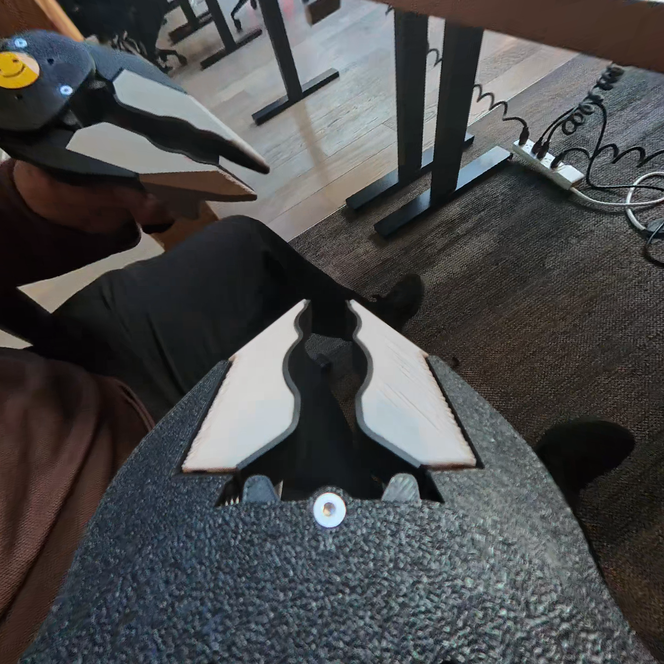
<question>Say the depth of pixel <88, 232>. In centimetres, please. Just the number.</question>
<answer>24.7</answer>
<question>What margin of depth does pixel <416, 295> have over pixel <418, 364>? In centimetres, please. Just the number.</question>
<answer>69.6</answer>
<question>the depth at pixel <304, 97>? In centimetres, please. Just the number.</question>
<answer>161.4</answer>
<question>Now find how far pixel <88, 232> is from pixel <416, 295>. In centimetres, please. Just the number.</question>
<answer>70.9</answer>
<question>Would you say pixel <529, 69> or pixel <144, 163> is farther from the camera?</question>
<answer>pixel <529, 69></answer>
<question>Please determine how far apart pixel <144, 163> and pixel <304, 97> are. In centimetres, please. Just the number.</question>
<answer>192.8</answer>
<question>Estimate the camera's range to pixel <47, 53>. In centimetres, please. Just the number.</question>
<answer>16.2</answer>
